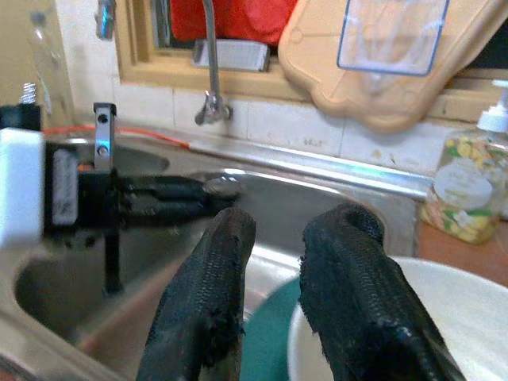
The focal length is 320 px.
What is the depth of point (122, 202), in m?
0.204
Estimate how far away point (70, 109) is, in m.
0.849
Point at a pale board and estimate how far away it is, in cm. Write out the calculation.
Location: (397, 59)
Endpoints: (342, 30), (439, 39)
Size in pixels = √((439 - 342)² + (39 - 30)²) = 97 px
Actual size ≈ 12.3 cm
Distance = focal length × actual size / size in pixels = 320 × 12.3 / 97 = 40.6 cm
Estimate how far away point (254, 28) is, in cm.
58.8
